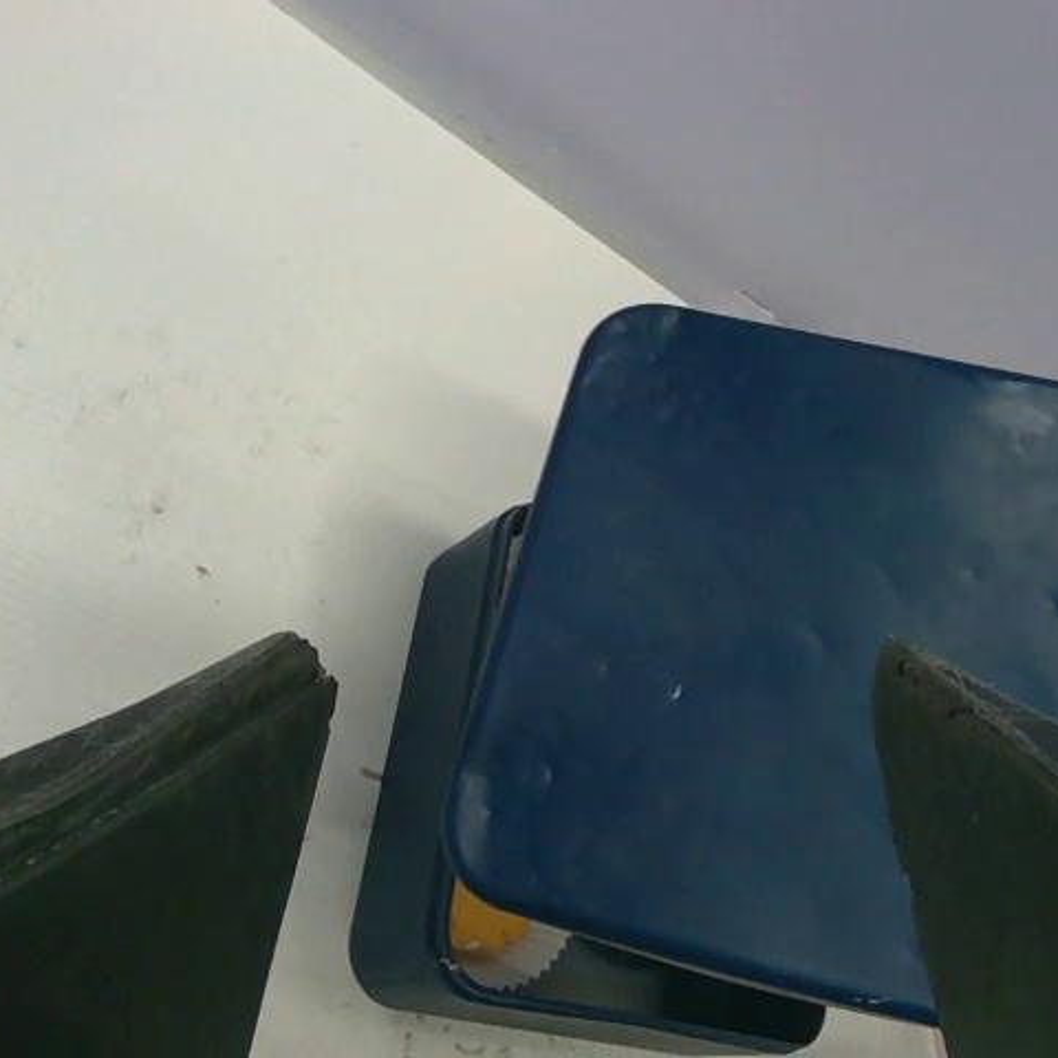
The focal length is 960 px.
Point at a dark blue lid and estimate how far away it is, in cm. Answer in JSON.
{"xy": [818, 494], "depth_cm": 27.5}
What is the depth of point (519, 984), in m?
0.327
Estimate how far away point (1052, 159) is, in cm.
54.8
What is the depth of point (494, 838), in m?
0.245
